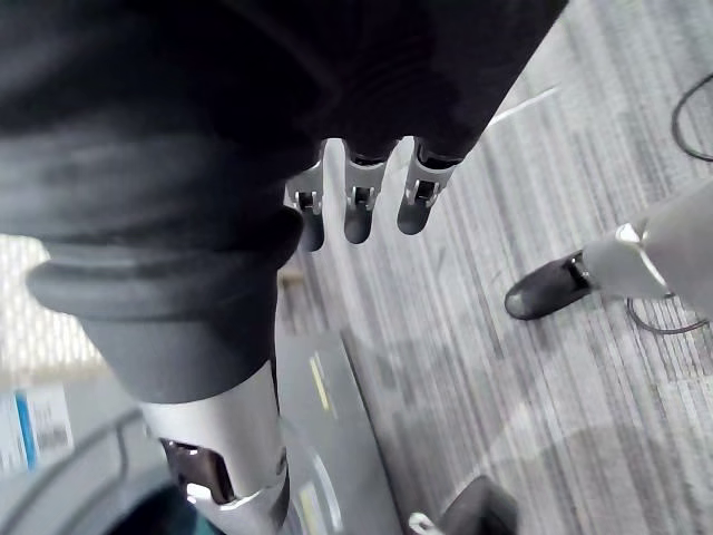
**Question:** Of the spot at pixel (x=351, y=86) and the spot at pixel (x=636, y=46), which one is farther from the camera?
**Answer:** spot at pixel (x=636, y=46)

**Question:** Which is the far one, the spot at pixel (x=687, y=406) or the spot at pixel (x=392, y=342)?
**Answer:** spot at pixel (x=392, y=342)

**Question:** What's the 3D distance the spot at pixel (x=61, y=389) to the spot at pixel (x=428, y=336), in centimetres?
**Answer:** 55.2

**Question:** Report the depth value at the spot at pixel (x=61, y=389). (Unit: centimetres)
**Answer:** 33.9

